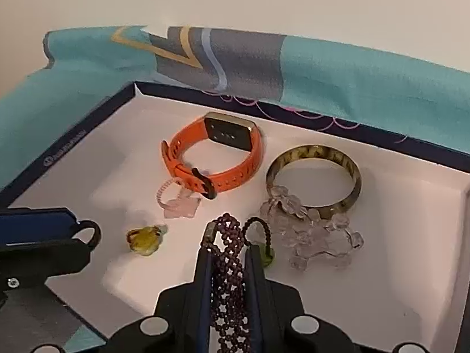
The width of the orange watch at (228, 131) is 6.6 cm.
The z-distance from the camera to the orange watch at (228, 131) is 25.2 cm.
